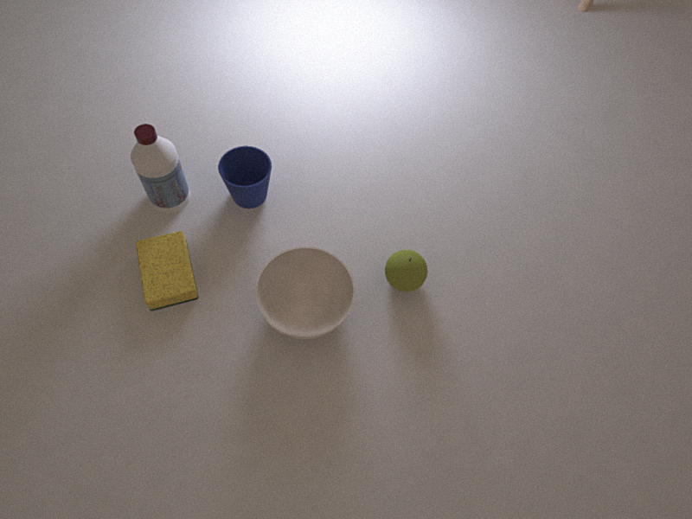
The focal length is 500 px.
Query: Which is further into the scene, the surface at <245, 115> or the bowl at <304, 292>?
(a) the bowl at <304, 292>
(b) the surface at <245, 115>
Result: b
Query: The bowl at <304, 292> from the bottle at <159, 170>, distance?
(a) 289 millimeters
(b) 609 millimeters
Result: a
Query: Camera-to-sponge at <166, 271> range?
(a) 764 millimeters
(b) 377 millimeters
(c) 92 millimeters
(d) 186 millimeters
Result: a
Query: How far does the camera sit from the surface at <162, 123>?
(a) 568 millimeters
(b) 204 millimeters
(c) 340 millimeters
(d) 948 millimeters
Result: d
